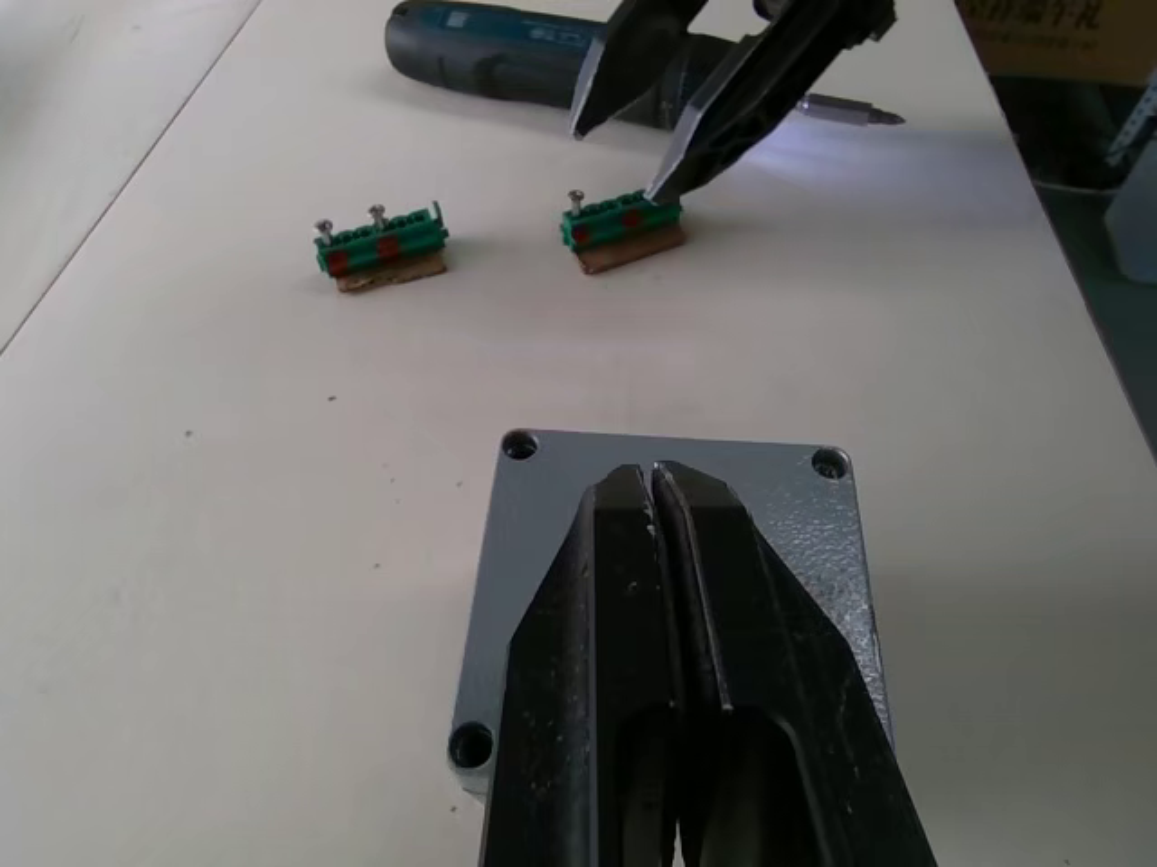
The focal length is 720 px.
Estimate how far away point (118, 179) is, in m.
0.312
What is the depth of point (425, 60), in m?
0.320
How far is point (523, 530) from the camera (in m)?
0.133
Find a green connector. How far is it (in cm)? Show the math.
Position in the image: (608, 221)
Edge pixels: (560, 223), (678, 217)
Size in pixels = √((678 - 560)² + (223 - 217)²) = 118 px
True size ≈ 4.6 cm
Distance from the camera = focal length × true size / size in pixels = 720 × 4.6 / 118 = 28.1 cm
